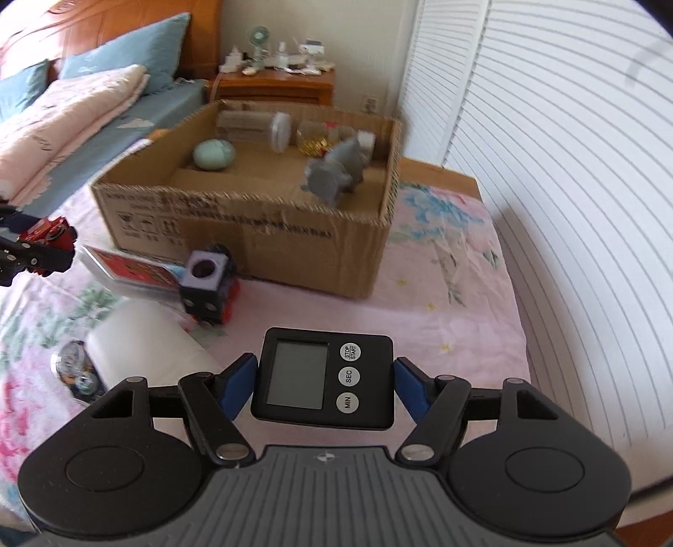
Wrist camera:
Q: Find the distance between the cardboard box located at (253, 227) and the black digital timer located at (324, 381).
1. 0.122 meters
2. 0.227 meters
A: 1
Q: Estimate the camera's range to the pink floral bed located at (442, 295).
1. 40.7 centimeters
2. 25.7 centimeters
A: 2
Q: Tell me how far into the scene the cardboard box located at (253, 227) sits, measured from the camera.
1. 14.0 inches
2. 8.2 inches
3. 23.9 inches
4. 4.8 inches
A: 2
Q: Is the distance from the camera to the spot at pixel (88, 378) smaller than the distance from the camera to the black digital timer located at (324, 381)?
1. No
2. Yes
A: 1
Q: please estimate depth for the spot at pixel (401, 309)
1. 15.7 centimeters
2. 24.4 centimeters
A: 2
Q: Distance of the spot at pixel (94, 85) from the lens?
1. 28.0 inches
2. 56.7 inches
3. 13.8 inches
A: 1
